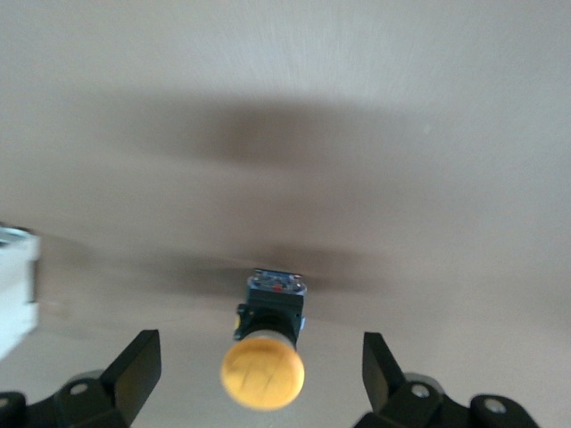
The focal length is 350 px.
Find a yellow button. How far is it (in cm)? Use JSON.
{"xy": [262, 374], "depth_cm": 15.4}
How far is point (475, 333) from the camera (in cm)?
24.1
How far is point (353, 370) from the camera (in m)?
0.252
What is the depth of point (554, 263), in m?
0.223
